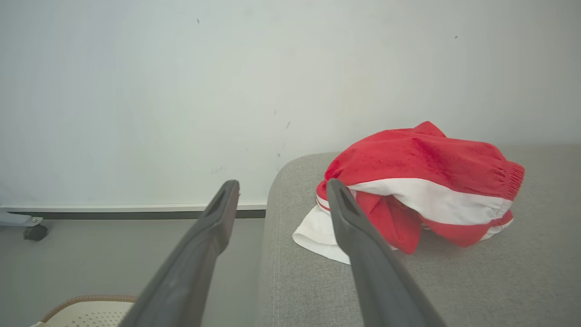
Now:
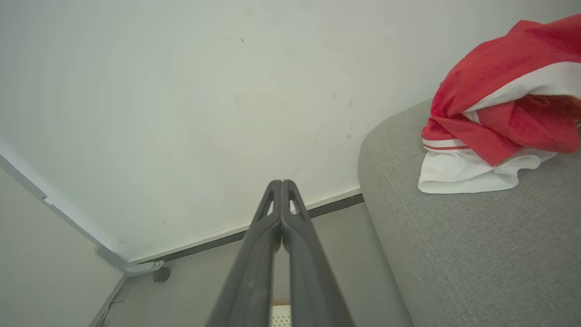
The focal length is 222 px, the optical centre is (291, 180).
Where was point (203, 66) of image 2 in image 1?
[145, 26]
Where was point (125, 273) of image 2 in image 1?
out of view
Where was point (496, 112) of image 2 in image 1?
[367, 198]
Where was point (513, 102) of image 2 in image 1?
[380, 196]
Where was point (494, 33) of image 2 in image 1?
[422, 115]
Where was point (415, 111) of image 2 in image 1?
[331, 159]
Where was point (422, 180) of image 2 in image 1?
[296, 232]
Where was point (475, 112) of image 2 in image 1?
[355, 191]
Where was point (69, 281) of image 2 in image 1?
out of view
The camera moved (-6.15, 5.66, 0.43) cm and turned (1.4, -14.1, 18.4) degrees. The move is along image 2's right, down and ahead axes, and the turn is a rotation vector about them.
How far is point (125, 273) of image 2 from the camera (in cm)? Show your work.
Match in image 1: out of view, so can't triangulate
Depth by eye: about 91.5 cm
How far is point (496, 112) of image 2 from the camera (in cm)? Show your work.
Match in image 1: (367, 198)
Lens distortion: too large to triangulate
Depth by eye: about 21.0 cm
